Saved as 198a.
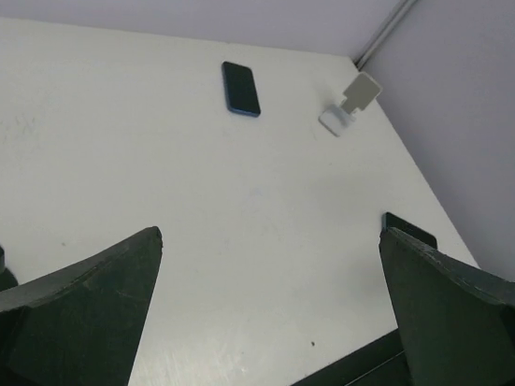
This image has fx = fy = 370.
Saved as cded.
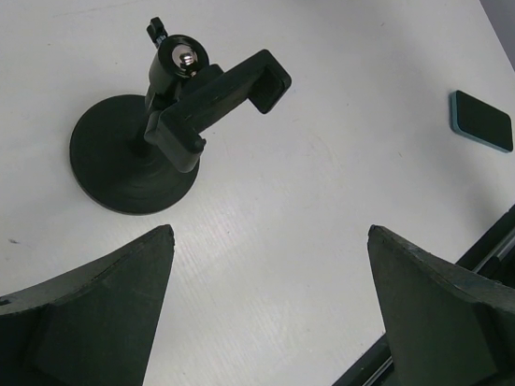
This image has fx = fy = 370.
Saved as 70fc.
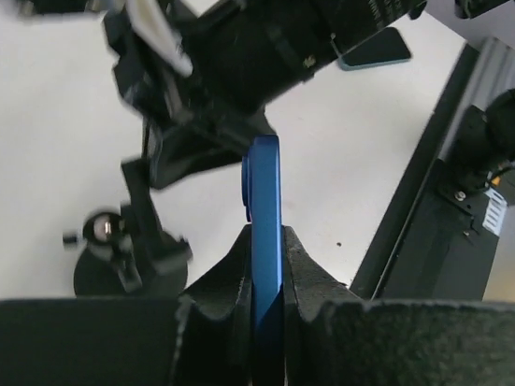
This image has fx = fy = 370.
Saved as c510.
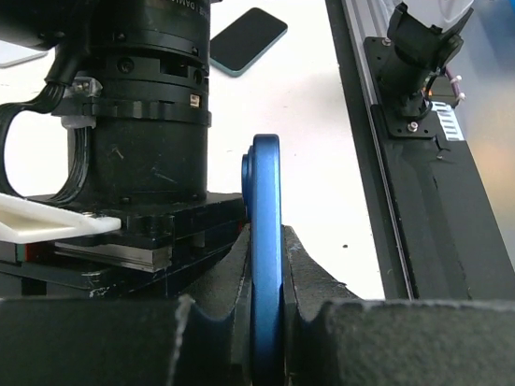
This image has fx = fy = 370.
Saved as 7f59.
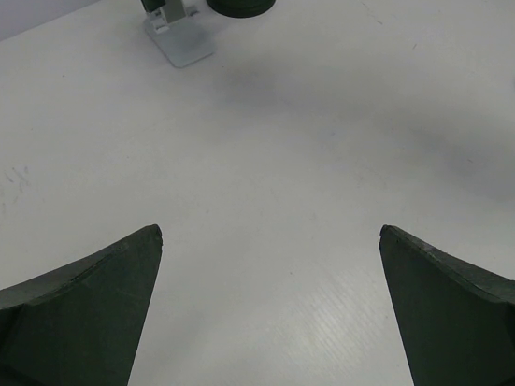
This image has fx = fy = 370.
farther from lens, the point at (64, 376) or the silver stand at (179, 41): The silver stand at (179, 41).
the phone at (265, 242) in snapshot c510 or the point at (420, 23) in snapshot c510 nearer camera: The phone at (265, 242) in snapshot c510.
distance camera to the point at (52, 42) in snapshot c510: 5 in.
